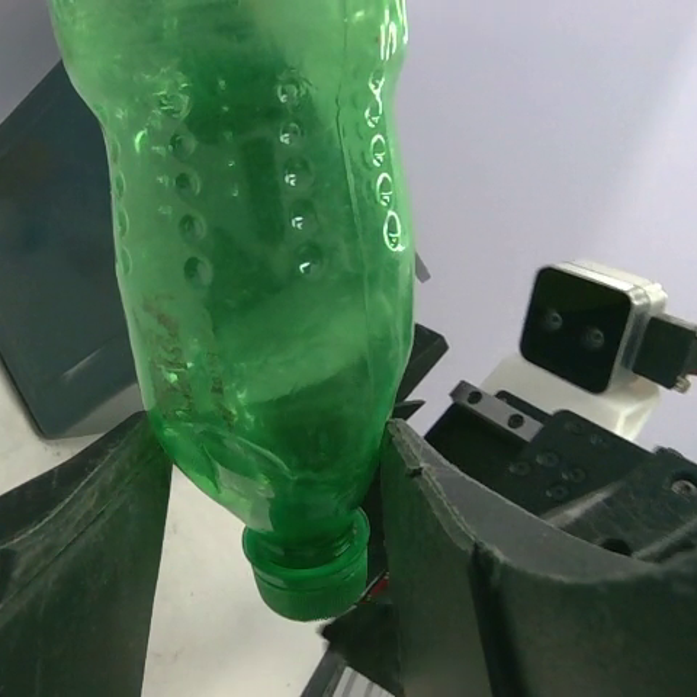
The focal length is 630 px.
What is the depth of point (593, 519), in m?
0.17
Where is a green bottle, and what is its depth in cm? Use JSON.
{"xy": [238, 87], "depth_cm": 9.9}
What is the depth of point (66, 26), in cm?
10.9
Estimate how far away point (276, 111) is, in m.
0.10
